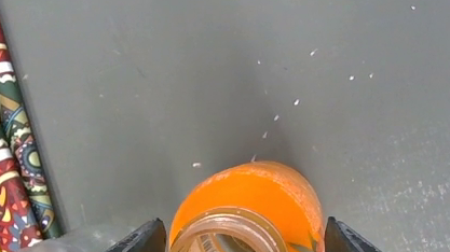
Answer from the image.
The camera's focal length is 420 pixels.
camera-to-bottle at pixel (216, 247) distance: 14.8 cm.
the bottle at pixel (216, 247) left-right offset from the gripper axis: Left 1.0 cm.
